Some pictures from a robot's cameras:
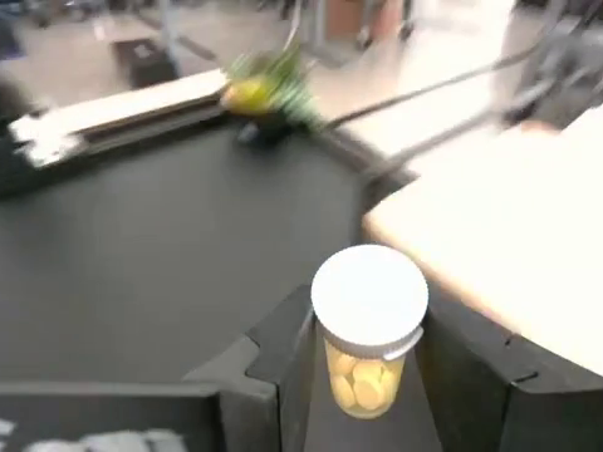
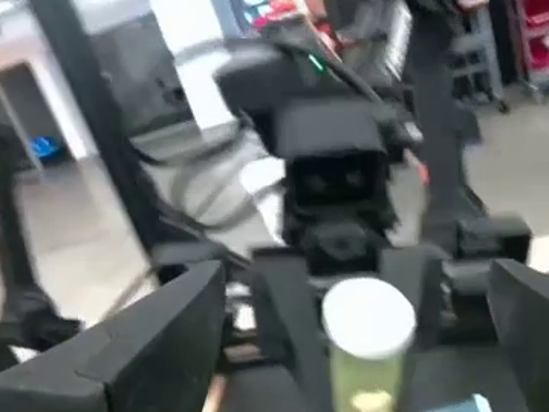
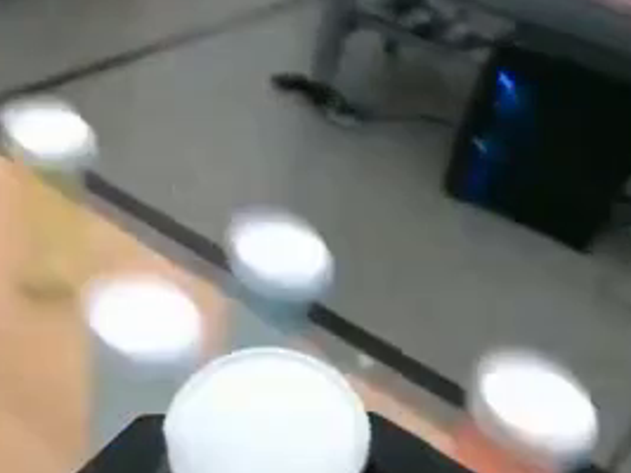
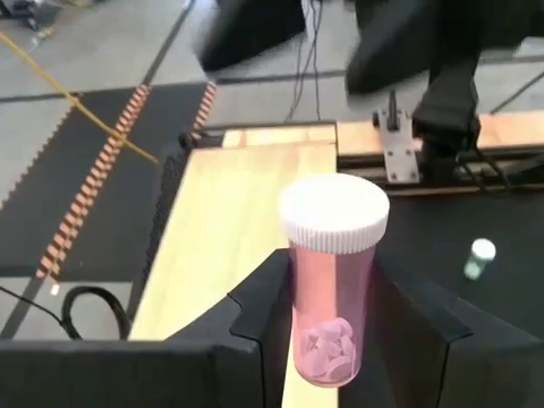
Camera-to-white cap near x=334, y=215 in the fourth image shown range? 3.3 inches
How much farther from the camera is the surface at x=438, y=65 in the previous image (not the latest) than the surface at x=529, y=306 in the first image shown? 109.6 inches
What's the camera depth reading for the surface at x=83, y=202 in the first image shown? 19.1 inches
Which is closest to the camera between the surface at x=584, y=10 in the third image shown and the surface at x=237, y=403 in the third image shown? The surface at x=237, y=403 in the third image shown
